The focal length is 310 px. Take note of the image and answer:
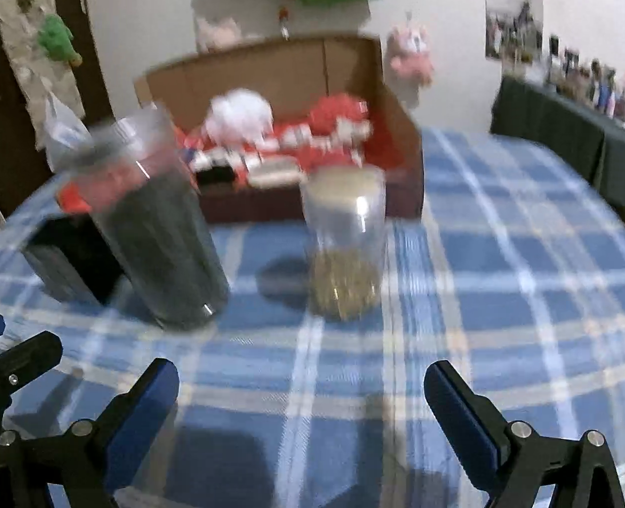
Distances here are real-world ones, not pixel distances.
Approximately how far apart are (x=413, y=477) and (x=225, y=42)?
52.04 inches

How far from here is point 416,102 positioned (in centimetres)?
113.8

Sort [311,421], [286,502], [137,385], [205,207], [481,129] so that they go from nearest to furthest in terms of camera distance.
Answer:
[137,385]
[286,502]
[311,421]
[205,207]
[481,129]

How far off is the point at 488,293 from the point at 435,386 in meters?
0.113

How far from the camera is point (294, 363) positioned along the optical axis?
15.8 cm

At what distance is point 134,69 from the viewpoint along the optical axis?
109.5 centimetres

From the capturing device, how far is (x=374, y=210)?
0.442 feet

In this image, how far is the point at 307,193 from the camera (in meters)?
0.140

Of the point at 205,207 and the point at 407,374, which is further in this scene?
the point at 205,207

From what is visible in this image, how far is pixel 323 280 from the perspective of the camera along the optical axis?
6.47 inches

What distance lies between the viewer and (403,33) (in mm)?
899

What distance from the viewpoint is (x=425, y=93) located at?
110.5 cm

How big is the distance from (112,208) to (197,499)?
0.140 meters

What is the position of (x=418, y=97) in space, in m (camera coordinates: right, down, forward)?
(0.444, -0.657, 1.122)

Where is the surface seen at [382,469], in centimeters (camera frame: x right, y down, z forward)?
(3.2, 9.4, 11.0)

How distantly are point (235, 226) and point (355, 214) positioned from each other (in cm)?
14.5

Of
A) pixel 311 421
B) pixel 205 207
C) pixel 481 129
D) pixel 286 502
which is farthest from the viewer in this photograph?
pixel 481 129

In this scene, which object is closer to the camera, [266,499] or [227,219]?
[266,499]

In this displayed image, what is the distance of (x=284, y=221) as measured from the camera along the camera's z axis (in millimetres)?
249

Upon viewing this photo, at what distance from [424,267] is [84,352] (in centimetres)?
24.7

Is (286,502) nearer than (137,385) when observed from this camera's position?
No

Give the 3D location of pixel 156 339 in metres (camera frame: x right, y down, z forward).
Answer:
(-0.099, 0.054, 0.174)

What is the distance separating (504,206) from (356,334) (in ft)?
0.672
